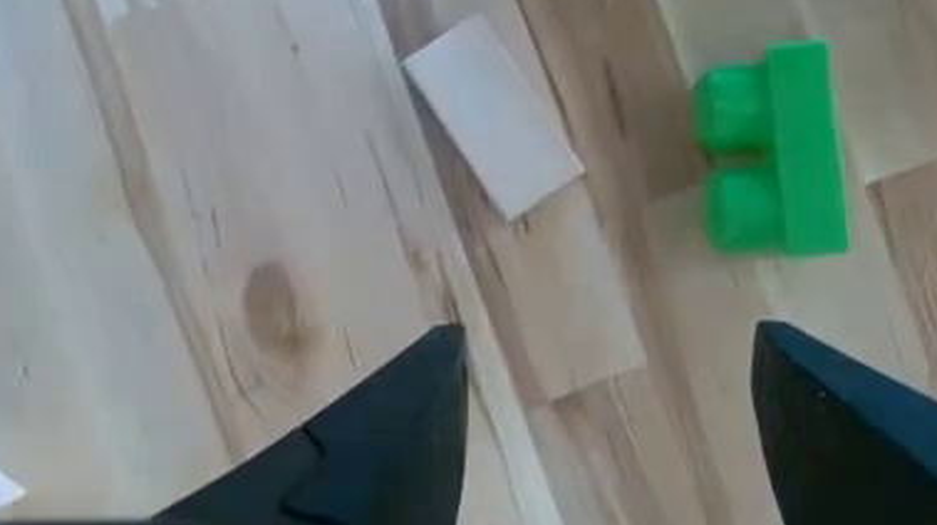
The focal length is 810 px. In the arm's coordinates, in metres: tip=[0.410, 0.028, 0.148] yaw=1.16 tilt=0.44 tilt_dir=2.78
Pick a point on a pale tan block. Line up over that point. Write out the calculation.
Pale tan block: pixel (492, 122)
Going straight down, the gripper lands at: (584, 316)
Offset right in the picture ≈ -0.030 m
Offset up in the picture ≈ 0.061 m
Picture right, in the arm's axes = (cos(yaw), sin(yaw)) = (cos(1.16), sin(1.16)) = (0.399, 0.917)
Picture up, in the arm's axes = (-sin(yaw), cos(yaw)) = (-0.917, 0.399)
Move = offset right * picture right + offset up * picture up = -0.030 * (0.399, 0.917) + 0.061 * (-0.917, 0.399) = (-0.068, -0.003) m
Target = tip + move = (0.410, 0.028) + (-0.068, -0.003) = (0.342, 0.025) m
Distance to move = sqrt((-0.068)^2 + (-0.003)^2) = 0.068 m
Already lined up (within 0.02 m)? 0.068 >= 0.02, so no
